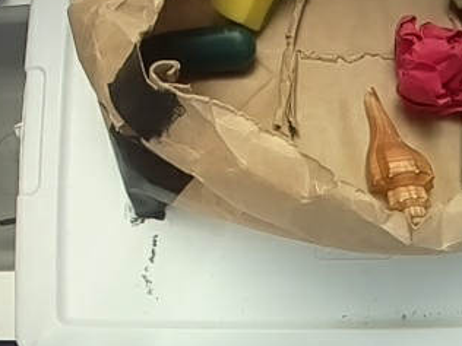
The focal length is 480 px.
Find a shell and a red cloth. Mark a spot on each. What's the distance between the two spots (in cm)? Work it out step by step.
Shell: at (401, 175), depth: about 25.6 cm
Red cloth: at (446, 66), depth: about 23.9 cm
Difference across the image: about 5.7 cm
Depth difference = 25.6 - 23.9 = 1.7 cm
Straight-line distance = sqrt(difference across the image^2 + depth difference^2) = sqrt(5.7^2 + 1.7^2) = 5.9 cm
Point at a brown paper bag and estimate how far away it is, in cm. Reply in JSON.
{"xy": [260, 151], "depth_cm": 16.4}
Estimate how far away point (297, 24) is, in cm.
28.9
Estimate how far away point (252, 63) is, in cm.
29.1
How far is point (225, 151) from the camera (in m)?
0.169
